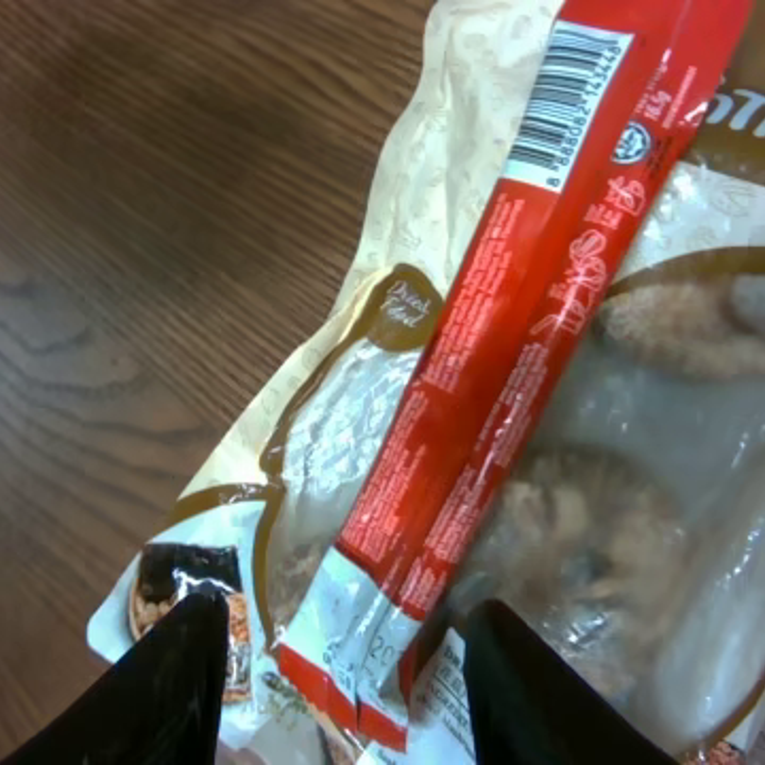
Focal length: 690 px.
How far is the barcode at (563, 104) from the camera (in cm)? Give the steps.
Real span ≈ 1.3 cm
Opposite edges: (532, 93), (594, 115)
Span in pixels = √((594 − 532)² + (115 − 93)²) = 66 px
Distance from the camera = focal length × real span / span in pixels = 690 × 1.3 / 66 = 13.6 cm
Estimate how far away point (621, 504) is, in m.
0.133
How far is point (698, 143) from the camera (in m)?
0.124
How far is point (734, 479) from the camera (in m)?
0.125
